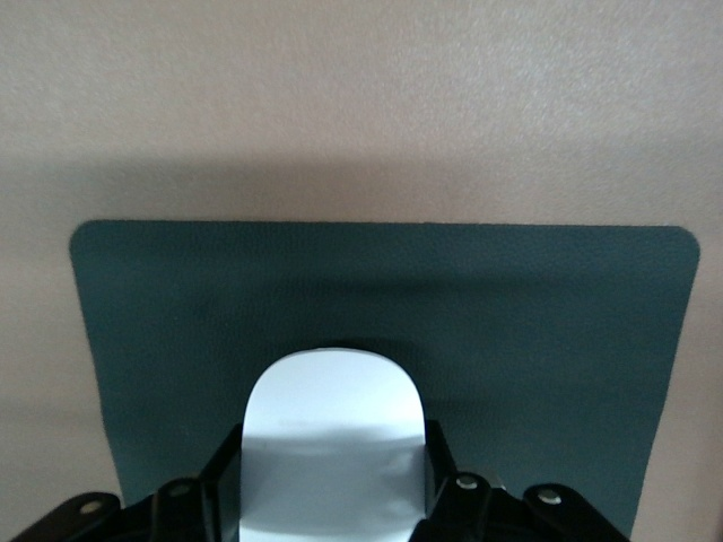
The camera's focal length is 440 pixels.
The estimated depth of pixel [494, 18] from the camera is 0.120 m.
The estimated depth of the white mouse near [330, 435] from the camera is 0.137 m.
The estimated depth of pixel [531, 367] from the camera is 0.155 m.
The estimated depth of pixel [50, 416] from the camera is 0.164 m.
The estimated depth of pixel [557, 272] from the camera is 0.144 m.
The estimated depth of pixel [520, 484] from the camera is 0.171 m.
